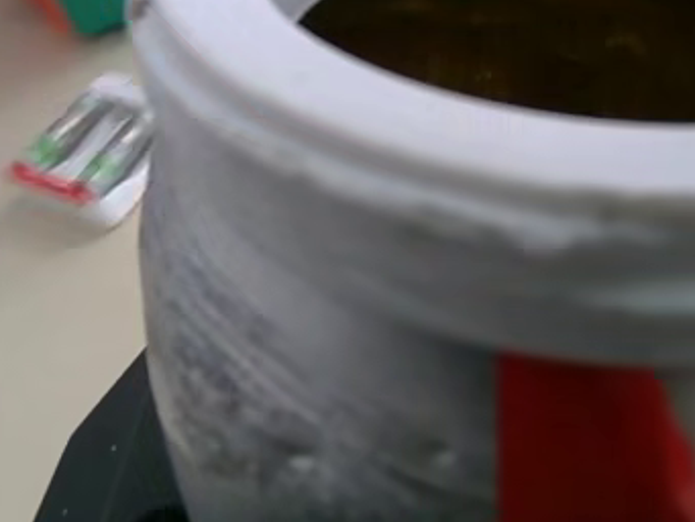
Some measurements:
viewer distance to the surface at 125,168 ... 12 inches
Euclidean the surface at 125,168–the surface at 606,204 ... 11 inches
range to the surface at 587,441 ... 2 inches
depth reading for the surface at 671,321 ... 2 inches
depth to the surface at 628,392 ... 2 inches
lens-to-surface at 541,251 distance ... 2 inches
